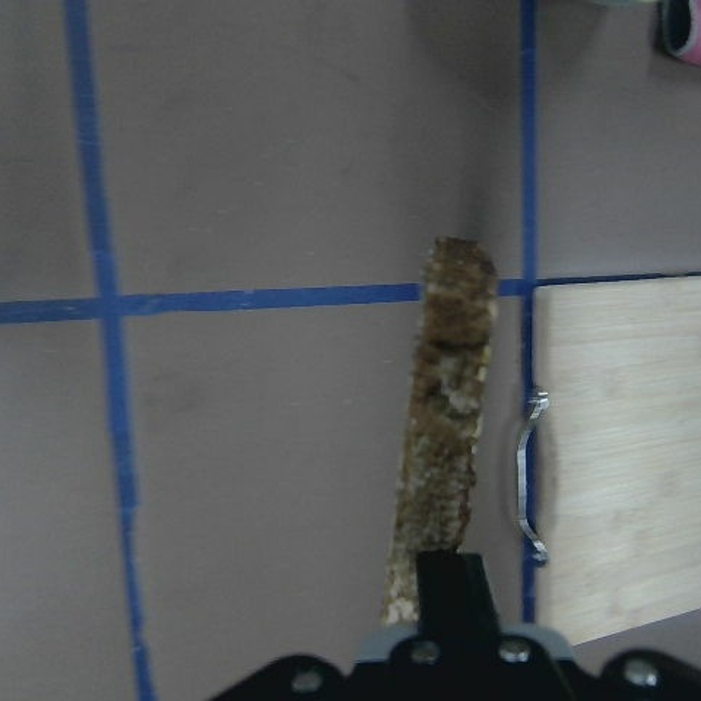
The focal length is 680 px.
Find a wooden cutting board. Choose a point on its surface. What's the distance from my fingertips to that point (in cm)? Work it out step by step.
Where the fingertips would meet: at (448, 595), depth ≈ 16.0 cm
Wooden cutting board: at (663, 373), depth ≈ 44.3 cm
Forward = object depth - fingertip depth = 44.3 - 16.0 = 28.3 cm
Right of the fingertips ≈ 16.1 cm
Down from the fingertips ≈ -4.3 cm
Distance = √(forward² + right² + down²) = √(28.3² + 16.1² + (-4.3)²) = 32.8 cm
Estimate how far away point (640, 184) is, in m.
0.427
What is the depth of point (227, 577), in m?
0.364
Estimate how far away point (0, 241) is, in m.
0.303
